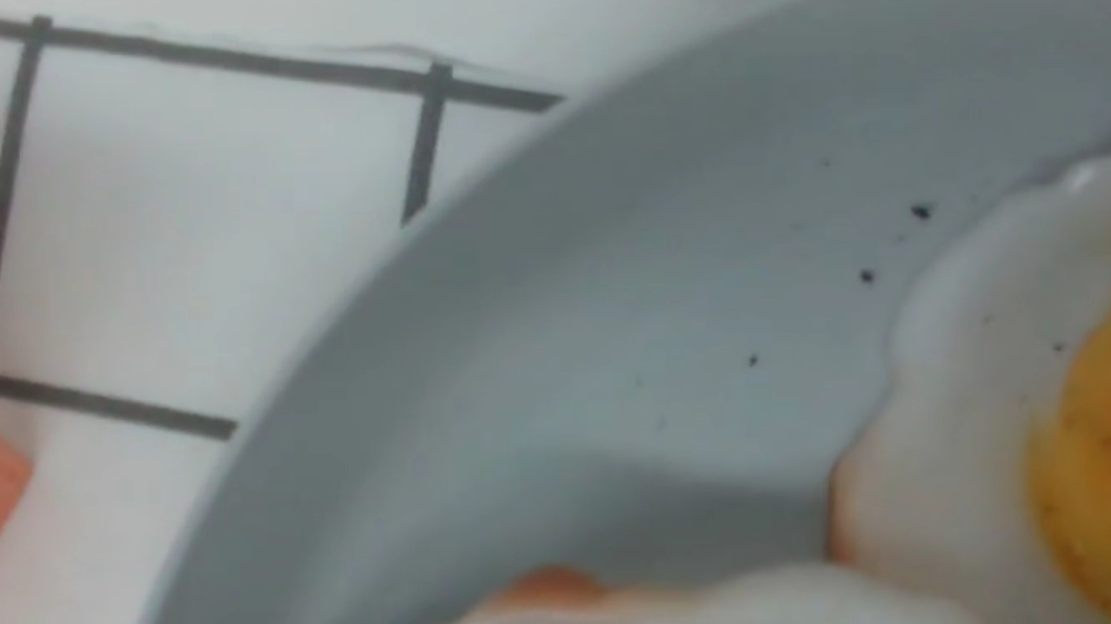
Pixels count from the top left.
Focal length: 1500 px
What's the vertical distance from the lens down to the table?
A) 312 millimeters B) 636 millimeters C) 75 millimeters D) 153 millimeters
D
